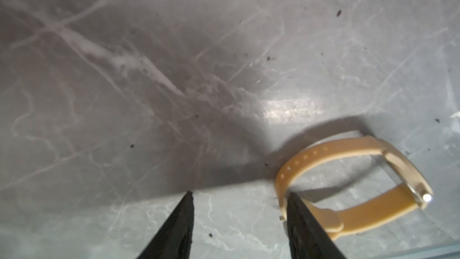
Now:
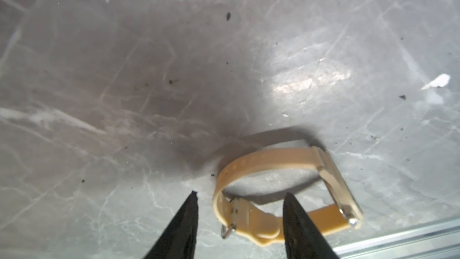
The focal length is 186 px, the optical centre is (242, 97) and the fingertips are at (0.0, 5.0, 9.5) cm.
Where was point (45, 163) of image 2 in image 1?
[99, 116]
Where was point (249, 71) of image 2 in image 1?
[335, 66]
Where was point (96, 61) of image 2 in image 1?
[211, 18]
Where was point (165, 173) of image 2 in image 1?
[222, 153]
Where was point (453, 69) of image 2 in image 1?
out of view
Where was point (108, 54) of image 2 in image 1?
[226, 15]
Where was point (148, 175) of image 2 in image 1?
[204, 152]
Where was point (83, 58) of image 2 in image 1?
[200, 12]
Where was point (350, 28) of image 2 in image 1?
[419, 51]
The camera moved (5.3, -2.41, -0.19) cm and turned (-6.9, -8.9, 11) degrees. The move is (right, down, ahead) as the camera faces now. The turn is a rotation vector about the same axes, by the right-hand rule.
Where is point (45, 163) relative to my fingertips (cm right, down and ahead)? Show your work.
Match in image 1: (99, 116)
Lens distortion: small
Without the rotation = (99, 116) rotated by (6.9, 8.9, -11) degrees = (145, 114)
Shift in x = 145 − 45 = 100 px
Pixels from centre = 145 − 242 = -97 px
Depth = (focal length × move right − pixels from centre × move ahead) / shift = (186 × 5.3 − (-97) × (-0.19)) / 100 = (985.8 − 18.43) / 100 = 967.37 / 100 = 9.7 cm
Right of the camera ≈ -10.3 cm
Down from the camera ≈ 3.2 cm
Offset = (right, down, depth) − fingertips = (-10.3, 3.2, 9.7) − (0.0, 5.0, 9.5) = (-10.3, -1.8, 0.2) cm
Between the fingers? no
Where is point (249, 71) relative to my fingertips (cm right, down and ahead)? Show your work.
Match in image 1: (335, 66)
Lens distortion: small
Without the rotation = (335, 66) rotated by (6.9, 8.9, -11) degrees = (367, 15)
Shift in x = 367 − 249 = 118 px
Pixels from centre = 367 − 242 = 125 px
Depth = (focal length × move right − pixels from centre × move ahead) / shift = (186 × 5.3 − 125 × (-0.19)) / 118 = (985.8 − (-23.75)) / 118 = 1009.55 / 118 = 8.6 cm
Right of the camera = (x − centre x) × depth / focal length = (249 − 242) × 8.6 / 186 = 0.3 cm
Down from the camera = (y − centre y) × depth / focal length = (71 − 97) × 8.6 / 186 = -1.2 cm
Offset = (right, down, depth) − fingertips = (0.3, -1.2, 8.6) − (0.0, 5.0, 9.5) = (0.3, -6.2, -0.9) cm
Between the fingers? no
